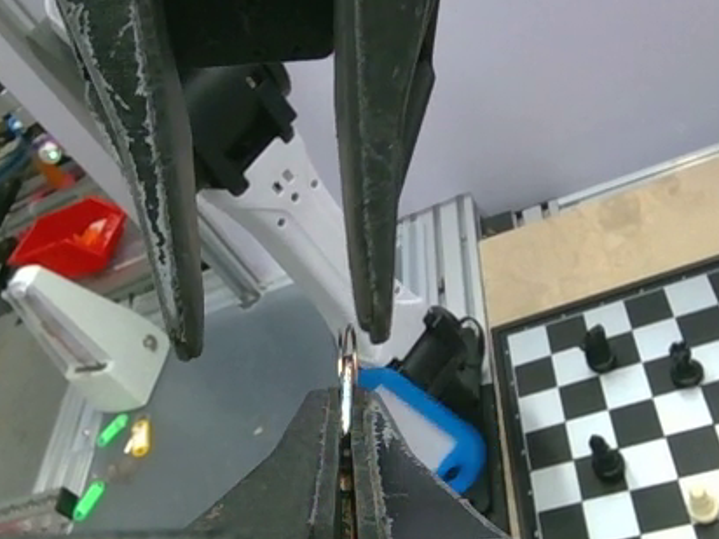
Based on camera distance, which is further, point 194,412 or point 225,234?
point 225,234

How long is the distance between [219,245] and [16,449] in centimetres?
177.9

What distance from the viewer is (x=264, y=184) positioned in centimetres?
47.3

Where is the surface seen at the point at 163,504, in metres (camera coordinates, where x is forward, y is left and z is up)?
(0.793, 0.210, -0.252)

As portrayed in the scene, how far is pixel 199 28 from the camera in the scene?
0.176 metres

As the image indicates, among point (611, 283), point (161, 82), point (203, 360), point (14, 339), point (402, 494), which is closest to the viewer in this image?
point (402, 494)

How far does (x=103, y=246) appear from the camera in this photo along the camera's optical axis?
4.165 feet

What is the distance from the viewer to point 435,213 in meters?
0.901

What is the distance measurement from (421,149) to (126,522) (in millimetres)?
522

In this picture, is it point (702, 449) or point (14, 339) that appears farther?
point (14, 339)

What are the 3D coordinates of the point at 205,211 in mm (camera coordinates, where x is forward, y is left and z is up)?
(919, 187, 68)

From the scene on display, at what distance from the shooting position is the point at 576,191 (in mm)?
878

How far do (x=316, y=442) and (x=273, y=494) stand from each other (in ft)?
0.066

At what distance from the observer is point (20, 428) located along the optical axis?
95.28 inches

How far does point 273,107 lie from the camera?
0.462m

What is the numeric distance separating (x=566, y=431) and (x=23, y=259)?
992mm

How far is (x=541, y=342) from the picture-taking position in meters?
0.685
